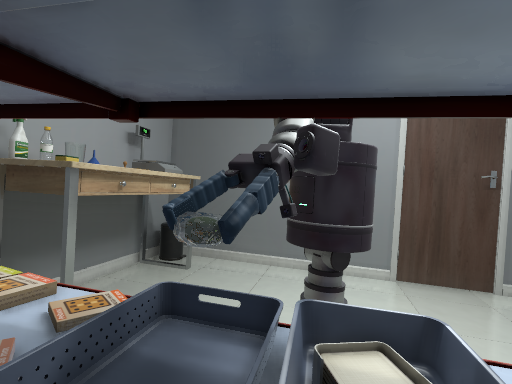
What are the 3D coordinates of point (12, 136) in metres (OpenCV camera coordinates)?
(-1.304, -0.297, 1.530)

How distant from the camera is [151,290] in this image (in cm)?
42.8

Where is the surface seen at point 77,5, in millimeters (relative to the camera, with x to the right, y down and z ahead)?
(-121, -126, 193)

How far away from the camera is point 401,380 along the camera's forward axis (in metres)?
0.289

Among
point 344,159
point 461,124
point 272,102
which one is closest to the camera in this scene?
point 272,102

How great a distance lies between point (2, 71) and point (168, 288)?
341mm

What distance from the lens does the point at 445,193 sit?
2.600 meters

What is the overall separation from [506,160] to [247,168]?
2.966 metres

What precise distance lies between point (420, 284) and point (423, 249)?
32.9 cm

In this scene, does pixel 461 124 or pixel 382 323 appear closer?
pixel 382 323

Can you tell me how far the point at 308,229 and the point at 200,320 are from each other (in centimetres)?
53.0

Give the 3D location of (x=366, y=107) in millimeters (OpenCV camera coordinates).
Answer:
(134, -102, 345)

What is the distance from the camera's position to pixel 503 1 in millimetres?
164

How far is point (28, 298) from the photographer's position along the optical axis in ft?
1.587

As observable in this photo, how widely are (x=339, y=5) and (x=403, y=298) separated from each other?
2558mm

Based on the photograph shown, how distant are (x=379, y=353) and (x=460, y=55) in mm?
318

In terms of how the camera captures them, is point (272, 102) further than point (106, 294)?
No

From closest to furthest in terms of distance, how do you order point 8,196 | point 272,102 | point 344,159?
point 272,102 → point 344,159 → point 8,196

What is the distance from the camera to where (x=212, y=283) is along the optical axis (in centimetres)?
234.5

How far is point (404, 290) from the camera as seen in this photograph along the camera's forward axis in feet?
8.081

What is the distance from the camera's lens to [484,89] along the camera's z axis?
29.5 centimetres

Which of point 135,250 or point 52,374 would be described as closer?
point 52,374

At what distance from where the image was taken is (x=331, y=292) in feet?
3.104
